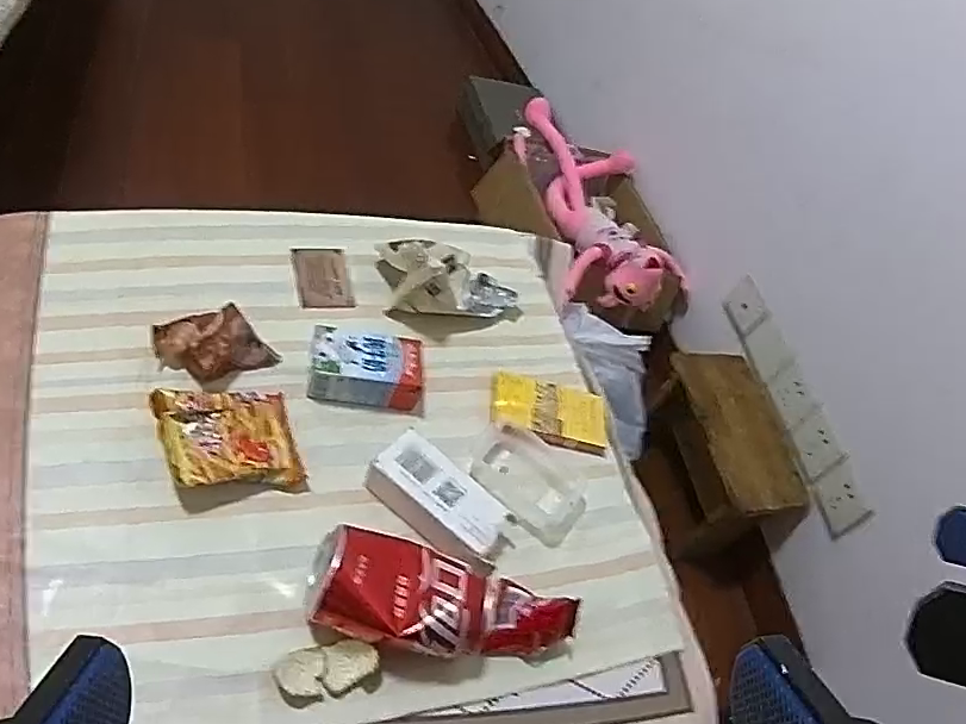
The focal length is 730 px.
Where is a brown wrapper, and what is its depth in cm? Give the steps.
Pixel: (206, 341)
Opposite edges: (161, 363), (257, 335)
Apparent size = sqrt((257 - 161)^2 + (363 - 335)^2) = 100 px
Physical size ≈ 8.0 cm
Depth = focal length * physical size / apparent size = 730 * 8.0 / 100 = 58.4 cm
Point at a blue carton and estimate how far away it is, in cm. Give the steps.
Pixel: (365, 367)
Opposite edges: (309, 363), (422, 376)
Apparent size = sqrt((422 - 309)^2 + (376 - 363)^2) = 114 px
Physical size ≈ 8.8 cm
Depth = focal length * physical size / apparent size = 730 * 8.8 / 114 = 56.4 cm
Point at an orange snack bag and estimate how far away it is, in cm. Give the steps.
Pixel: (225, 437)
Opposite edges: (160, 441), (295, 439)
Apparent size = sqrt((295 - 160)^2 + (441 - 439)^2) = 135 px
Physical size ≈ 9.8 cm
Depth = focal length * physical size / apparent size = 730 * 9.8 / 135 = 53.0 cm
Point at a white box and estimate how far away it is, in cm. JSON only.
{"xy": [435, 490], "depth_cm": 51.4}
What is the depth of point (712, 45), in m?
1.128
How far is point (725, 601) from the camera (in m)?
1.107
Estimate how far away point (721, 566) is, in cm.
113.7
